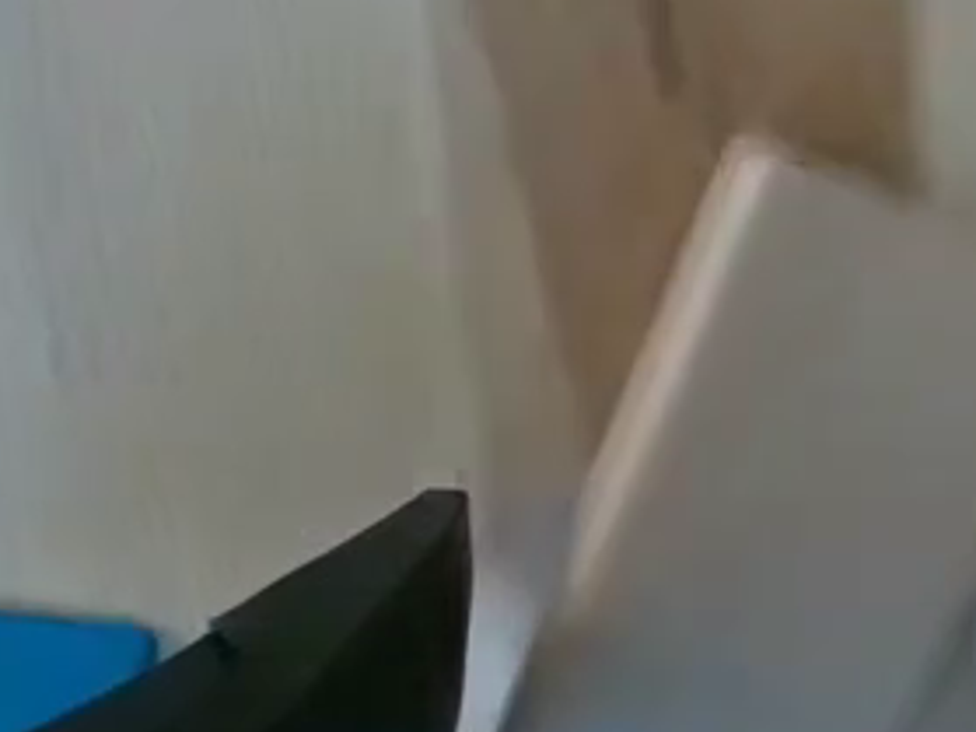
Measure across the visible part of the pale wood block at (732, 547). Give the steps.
True size ≈ 3.2 cm
Edges: (584, 483), (953, 644)
Size in the image = √((953 − 584)² + (644 − 483)²) = 403 px
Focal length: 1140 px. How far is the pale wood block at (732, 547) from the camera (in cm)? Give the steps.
Depth = focal length × true size ÷ size in the image = 1140 × 3.2 ÷ 403 = 9.1 cm
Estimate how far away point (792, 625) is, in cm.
8.9
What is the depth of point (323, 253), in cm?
10.9
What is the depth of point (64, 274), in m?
0.111
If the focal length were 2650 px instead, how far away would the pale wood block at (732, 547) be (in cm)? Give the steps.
Depth = focal length × true size ÷ size in the image = 2650 × 3.2 ÷ 403 = 21.0 cm
